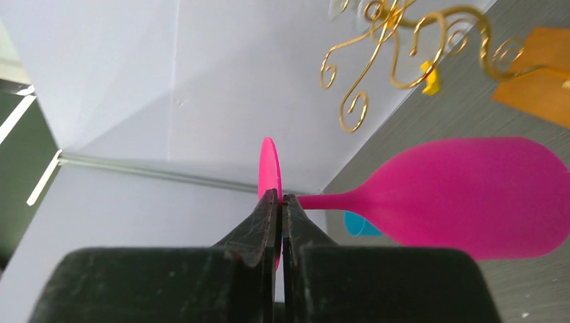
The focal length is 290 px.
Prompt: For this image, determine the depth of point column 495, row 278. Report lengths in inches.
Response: 18.1

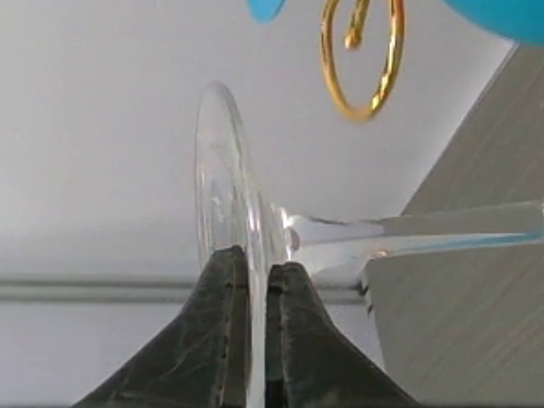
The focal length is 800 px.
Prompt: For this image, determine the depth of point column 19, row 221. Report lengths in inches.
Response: 36.1

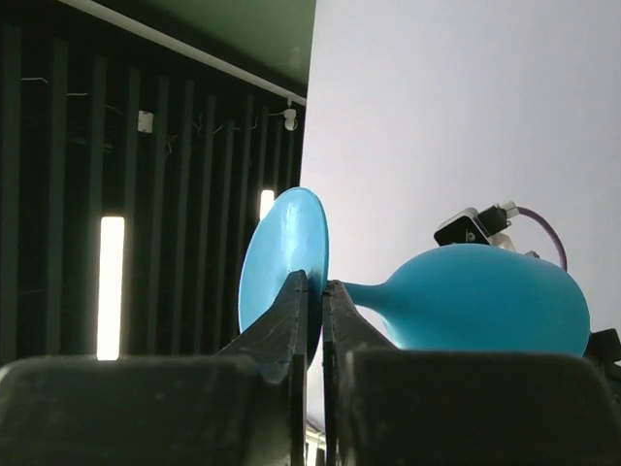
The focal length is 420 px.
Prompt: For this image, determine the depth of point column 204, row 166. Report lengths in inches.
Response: 86.5

